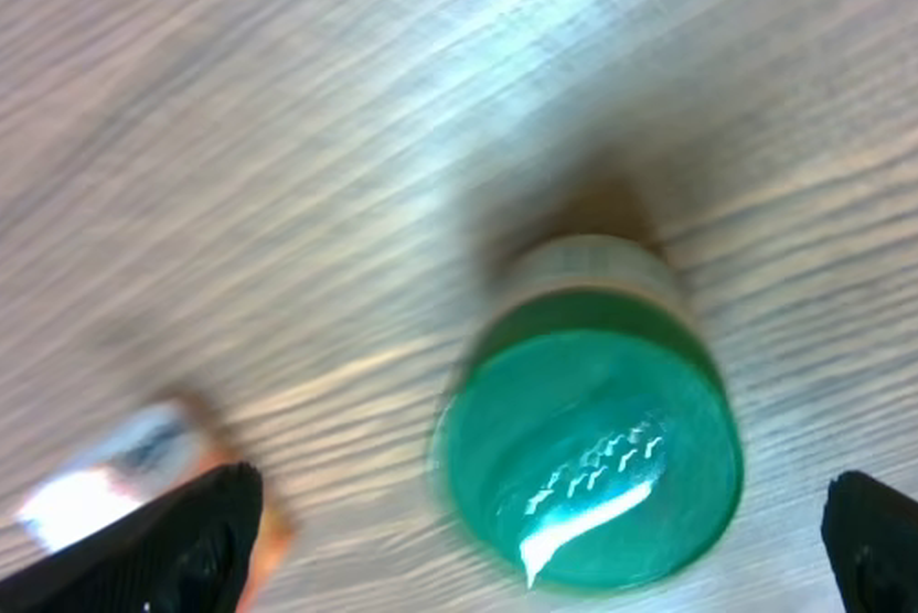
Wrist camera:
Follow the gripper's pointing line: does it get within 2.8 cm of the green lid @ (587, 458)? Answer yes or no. yes
